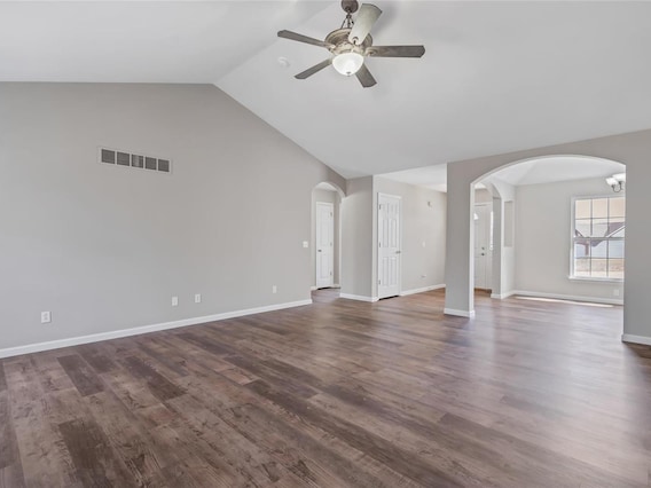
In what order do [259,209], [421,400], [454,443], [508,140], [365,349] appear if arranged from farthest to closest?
[259,209]
[508,140]
[365,349]
[421,400]
[454,443]

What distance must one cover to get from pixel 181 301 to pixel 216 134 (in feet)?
8.67

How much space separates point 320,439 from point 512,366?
224 centimetres

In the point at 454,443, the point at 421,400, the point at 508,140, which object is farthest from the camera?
the point at 508,140

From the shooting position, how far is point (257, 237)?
230 inches

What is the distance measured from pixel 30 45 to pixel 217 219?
112 inches

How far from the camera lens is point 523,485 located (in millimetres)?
1654

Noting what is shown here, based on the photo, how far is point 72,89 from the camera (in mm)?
4041

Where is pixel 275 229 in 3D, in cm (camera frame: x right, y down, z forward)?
(-91, -26, 611)

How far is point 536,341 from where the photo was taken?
403cm

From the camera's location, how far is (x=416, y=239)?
8.03 m

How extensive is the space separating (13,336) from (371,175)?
19.3ft

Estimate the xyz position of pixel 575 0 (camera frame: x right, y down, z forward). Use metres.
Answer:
(2.06, -2.00, 2.66)

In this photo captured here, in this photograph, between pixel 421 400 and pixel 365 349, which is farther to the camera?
pixel 365 349

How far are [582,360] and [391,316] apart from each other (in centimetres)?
261

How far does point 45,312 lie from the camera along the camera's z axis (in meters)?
3.91

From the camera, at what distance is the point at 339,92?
177 inches

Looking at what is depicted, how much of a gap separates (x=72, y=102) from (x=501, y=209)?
7.81m

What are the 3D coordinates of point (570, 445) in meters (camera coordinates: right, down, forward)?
(1.49, 1.22, 1.97)

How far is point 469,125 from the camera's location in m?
4.51

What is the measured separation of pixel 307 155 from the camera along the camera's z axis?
6.59 m

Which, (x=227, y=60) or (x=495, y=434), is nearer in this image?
(x=495, y=434)

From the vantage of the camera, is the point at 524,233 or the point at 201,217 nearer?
the point at 201,217
